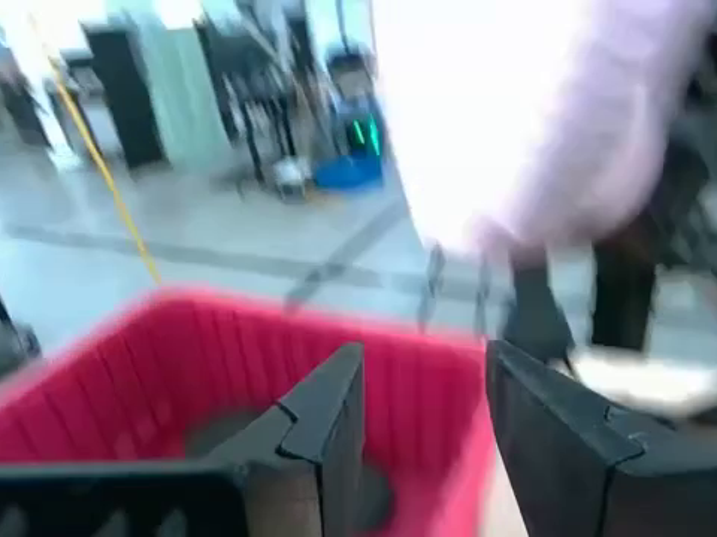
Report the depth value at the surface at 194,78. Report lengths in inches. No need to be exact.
I'd say 223 in.
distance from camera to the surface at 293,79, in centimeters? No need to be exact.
I'd estimate 445 cm.
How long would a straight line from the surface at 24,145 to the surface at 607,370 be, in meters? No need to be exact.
I'd say 7.09 m.
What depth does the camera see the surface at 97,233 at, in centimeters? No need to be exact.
I'd say 423 cm.
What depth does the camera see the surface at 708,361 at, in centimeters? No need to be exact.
Its depth is about 195 cm.
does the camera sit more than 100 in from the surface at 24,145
Yes.
